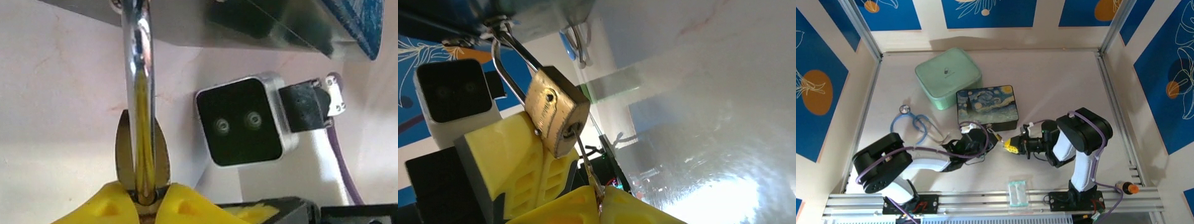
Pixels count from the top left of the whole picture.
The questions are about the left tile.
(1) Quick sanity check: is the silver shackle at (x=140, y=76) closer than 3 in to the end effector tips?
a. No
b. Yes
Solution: b
